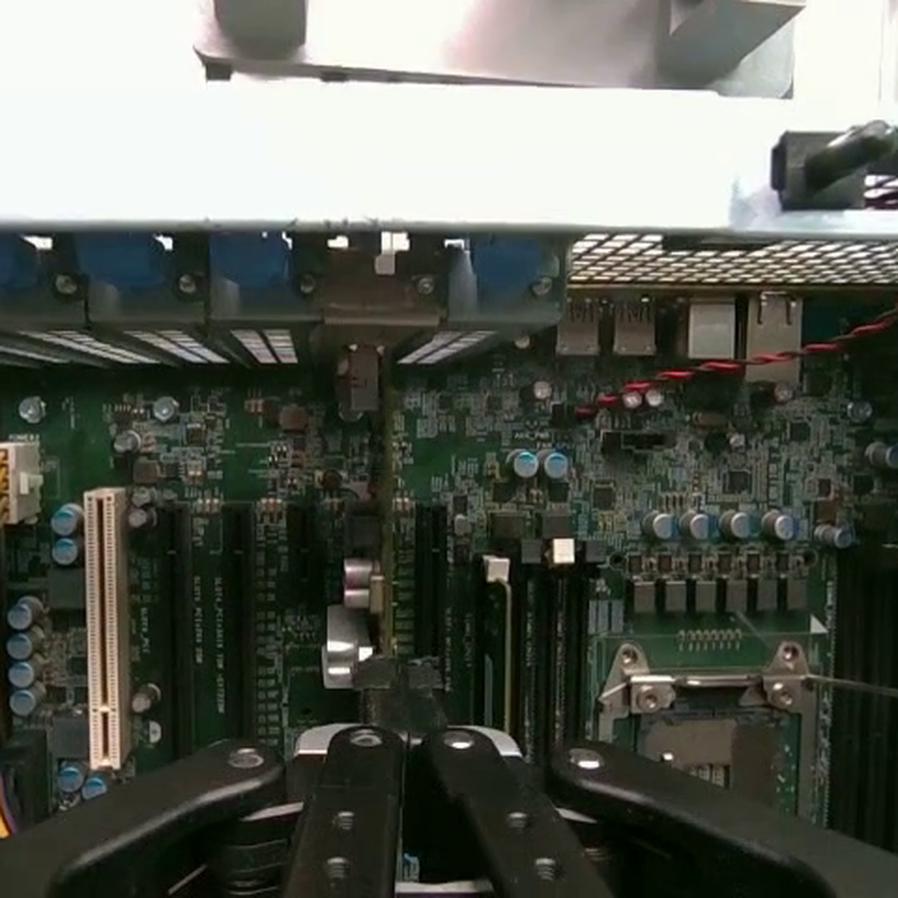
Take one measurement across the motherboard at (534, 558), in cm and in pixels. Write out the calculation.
Actual size ≈ 27.6 cm
Edges: (7, 550), (843, 564)
Size in the image = √((843 − 7)² + (564 − 550)²) = 836 px
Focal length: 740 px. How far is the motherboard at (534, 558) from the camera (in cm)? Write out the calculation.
Distance from the camera = focal length × actual size / size in the image = 740 × 27.6 / 836 = 24.4 cm
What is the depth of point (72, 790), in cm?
23.1
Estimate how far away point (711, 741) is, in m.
0.246
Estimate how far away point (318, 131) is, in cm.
8.4
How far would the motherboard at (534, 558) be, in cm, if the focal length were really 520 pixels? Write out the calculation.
Distance from the camera = focal length × actual size / size in the image = 520 × 27.6 / 836 = 17.2 cm
